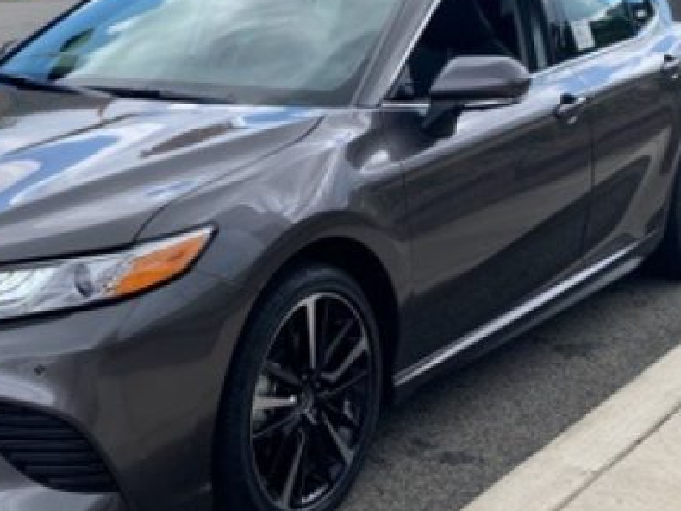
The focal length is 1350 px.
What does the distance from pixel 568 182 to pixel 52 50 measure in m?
1.92

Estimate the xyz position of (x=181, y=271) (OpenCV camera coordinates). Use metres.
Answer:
(-0.39, 0.04, 3.32)

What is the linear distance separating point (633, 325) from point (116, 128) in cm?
260

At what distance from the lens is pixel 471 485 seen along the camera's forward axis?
424cm

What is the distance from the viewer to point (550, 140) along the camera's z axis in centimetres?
479

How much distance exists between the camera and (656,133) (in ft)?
18.2

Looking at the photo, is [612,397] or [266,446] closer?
[266,446]

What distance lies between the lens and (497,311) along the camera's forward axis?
15.2 feet

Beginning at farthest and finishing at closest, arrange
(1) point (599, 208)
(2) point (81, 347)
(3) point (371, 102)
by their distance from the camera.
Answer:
(1) point (599, 208) → (3) point (371, 102) → (2) point (81, 347)

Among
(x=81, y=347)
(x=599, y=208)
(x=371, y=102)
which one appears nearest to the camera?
(x=81, y=347)

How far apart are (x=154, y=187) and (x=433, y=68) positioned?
4.39ft

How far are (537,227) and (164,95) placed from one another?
139 cm

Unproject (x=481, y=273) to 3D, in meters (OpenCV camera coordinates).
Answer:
(0.45, 0.06, 4.47)

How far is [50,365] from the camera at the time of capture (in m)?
3.10

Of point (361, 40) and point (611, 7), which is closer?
point (361, 40)

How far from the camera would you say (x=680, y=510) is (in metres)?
3.88

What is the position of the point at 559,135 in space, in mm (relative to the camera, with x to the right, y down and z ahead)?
(764, -425, 4839)

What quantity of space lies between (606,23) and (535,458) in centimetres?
213

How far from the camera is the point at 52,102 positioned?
4277 mm

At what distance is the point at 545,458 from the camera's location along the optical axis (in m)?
4.12

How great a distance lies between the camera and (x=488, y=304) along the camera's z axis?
457 centimetres

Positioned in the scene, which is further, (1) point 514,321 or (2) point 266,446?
(1) point 514,321

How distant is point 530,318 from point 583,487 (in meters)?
0.98
